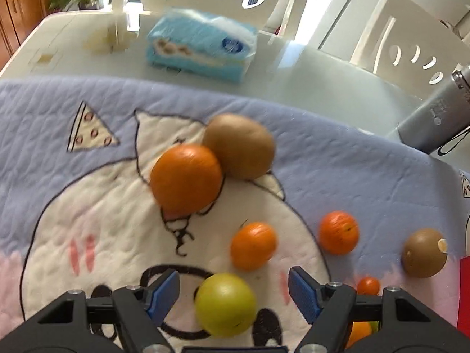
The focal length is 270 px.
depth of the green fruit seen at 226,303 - 17.4 centimeters.
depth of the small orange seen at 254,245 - 20.1 centimeters.
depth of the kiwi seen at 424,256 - 23.9 centimeters.
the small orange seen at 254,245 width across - 4.2 centimeters.
